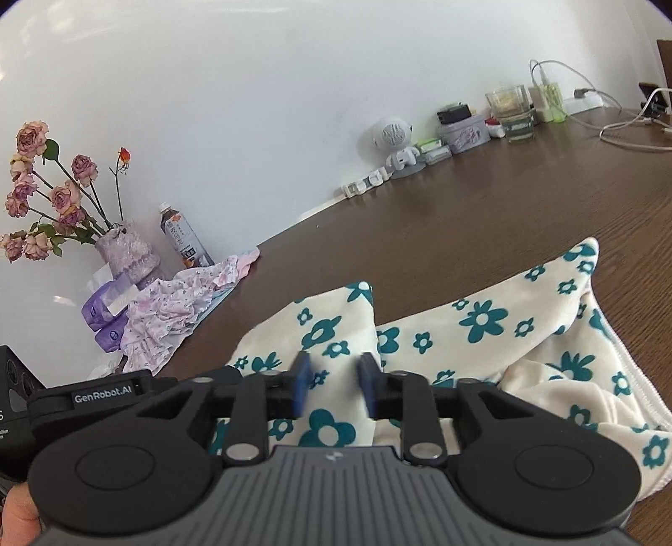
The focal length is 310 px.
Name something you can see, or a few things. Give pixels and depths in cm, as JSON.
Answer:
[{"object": "white robot-shaped speaker", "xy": [393, 139], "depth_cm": 59.9}, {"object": "brown wooden table", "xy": [483, 202], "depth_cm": 35.7}, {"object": "drink bottle", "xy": [183, 237], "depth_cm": 66.4}]

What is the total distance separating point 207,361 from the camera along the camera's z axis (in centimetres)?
35.0

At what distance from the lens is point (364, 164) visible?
68.3 cm

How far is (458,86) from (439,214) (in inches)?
18.22

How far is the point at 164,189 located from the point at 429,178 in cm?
61.1

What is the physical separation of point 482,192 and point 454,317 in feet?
0.880

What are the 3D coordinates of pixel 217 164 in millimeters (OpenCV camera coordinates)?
(-275, -280, 655)

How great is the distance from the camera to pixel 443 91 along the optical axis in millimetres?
608

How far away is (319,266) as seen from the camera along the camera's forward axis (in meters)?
0.434

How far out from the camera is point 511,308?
0.545 feet

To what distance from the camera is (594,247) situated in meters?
0.152

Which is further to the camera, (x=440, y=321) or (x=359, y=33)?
(x=359, y=33)

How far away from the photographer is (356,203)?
0.625 m

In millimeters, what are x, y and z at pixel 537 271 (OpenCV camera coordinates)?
(131, -8, 173)

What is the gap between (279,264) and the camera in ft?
1.724

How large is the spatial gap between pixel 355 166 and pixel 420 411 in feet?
2.244

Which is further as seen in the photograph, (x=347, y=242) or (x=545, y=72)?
(x=545, y=72)

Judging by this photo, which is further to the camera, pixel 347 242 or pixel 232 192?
pixel 232 192
